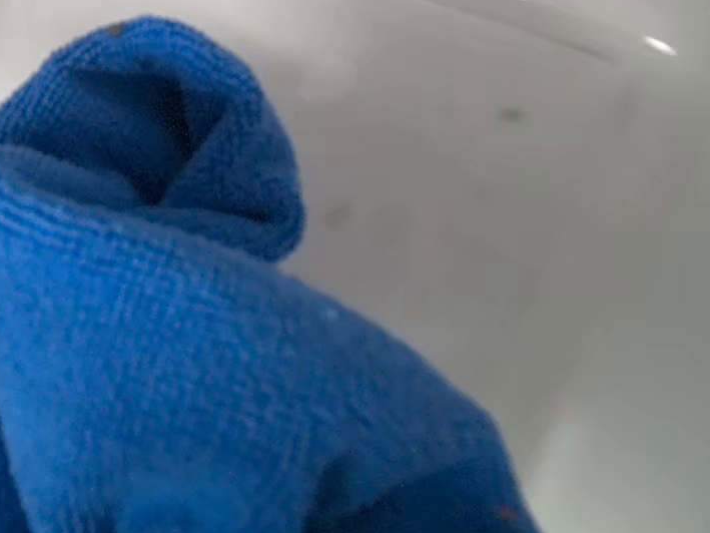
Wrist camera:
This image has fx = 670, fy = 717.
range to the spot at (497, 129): 166 mm
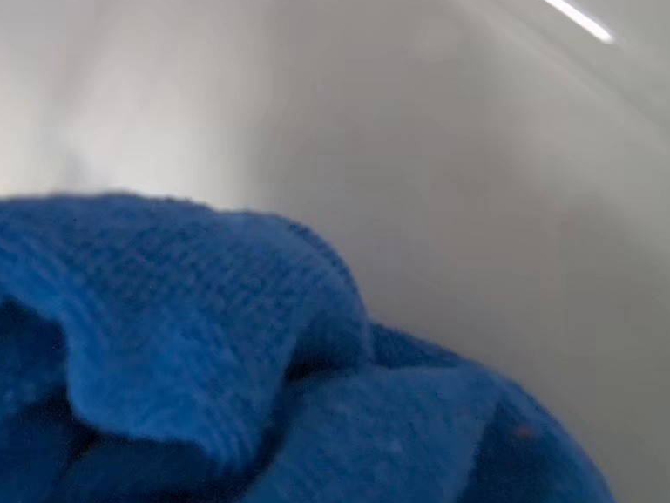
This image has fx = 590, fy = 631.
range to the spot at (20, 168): 113 mm
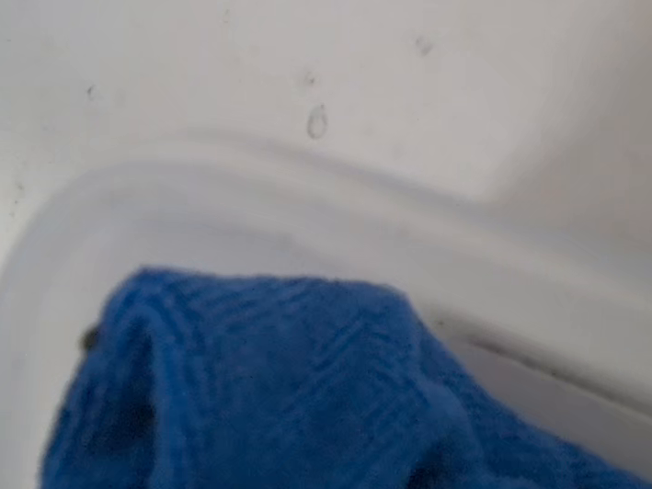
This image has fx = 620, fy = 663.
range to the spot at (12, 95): 168 mm
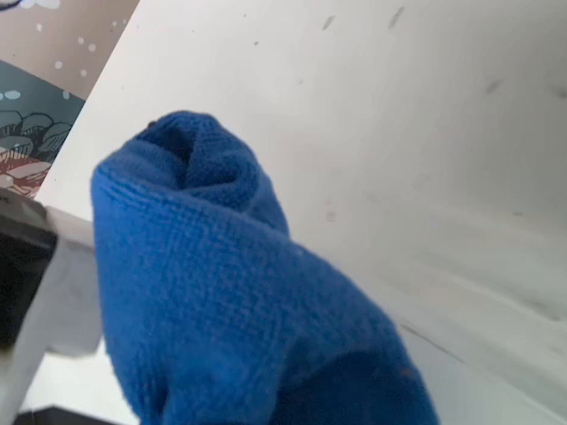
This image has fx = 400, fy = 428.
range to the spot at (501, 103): 214 mm
